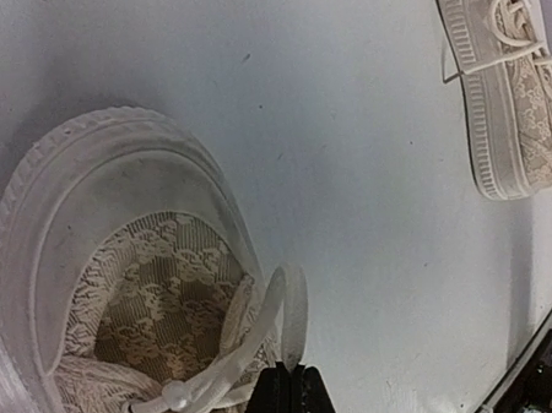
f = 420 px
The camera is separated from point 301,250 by 0.218m.
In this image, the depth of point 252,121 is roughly 0.193m.
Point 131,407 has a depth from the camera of 0.115m.
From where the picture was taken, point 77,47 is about 0.142m away.
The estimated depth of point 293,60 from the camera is 0.204m.
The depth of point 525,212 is 0.414m.
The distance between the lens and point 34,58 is 0.132m.
